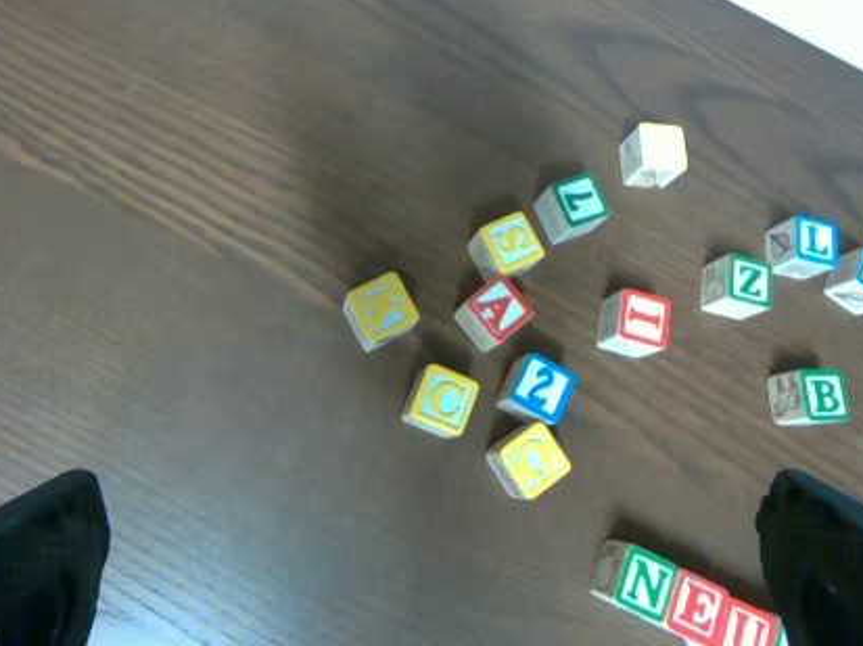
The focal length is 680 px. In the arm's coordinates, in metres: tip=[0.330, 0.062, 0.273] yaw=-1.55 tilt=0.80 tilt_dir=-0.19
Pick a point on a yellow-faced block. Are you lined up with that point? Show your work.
Yellow-faced block: at (444, 398)
Going straight down, the gripper lands at: (310, 501)
Gap right in the image ≈ 0.064 m
Gap up in the image ≈ 0.053 m
Image right, in the arm's axes = (cos(yaw), sin(yaw)) = (cos(-1.55), sin(-1.55)) = (0.021, -1.000)
Image up, in the arm's axes = (-sin(yaw), cos(yaw)) = (1.000, 0.021)
Move = gap right * image right + gap up * image up = 0.064 * (0.021, -1.000) + 0.053 * (1.000, 0.021) = (0.054, -0.063) m
Target = tip + move = (0.330, 0.062) + (0.054, -0.063) = (0.384, -0.001) m
Distance to move = sqrt(0.054^2 + (-0.063)^2) = 0.083 m
Lined up (within 0.02 m)? 0.083 >= 0.02, so no
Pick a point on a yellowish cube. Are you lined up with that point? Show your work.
Yellowish cube: at (377, 304)
Going straight down, the gripper lands at: (310, 501)
Gap right in the image ≈ 0.028 m
Gap up in the image ≈ 0.100 m
Image right, in the arm's axes = (cos(yaw), sin(yaw)) = (cos(-1.55), sin(-1.55)) = (0.021, -1.000)
Image up, in the arm's axes = (-sin(yaw), cos(yaw)) = (1.000, 0.021)
Move = gap right * image right + gap up * image up = 0.028 * (0.021, -1.000) + 0.100 * (1.000, 0.021) = (0.101, -0.026) m
Target = tip + move = (0.330, 0.062) + (0.101, -0.026) = (0.431, 0.036) m
Distance to move = sqrt(0.101^2 + (-0.026)^2) = 0.104 m
Lined up (within 0.02 m)? 0.104 >= 0.02, so no
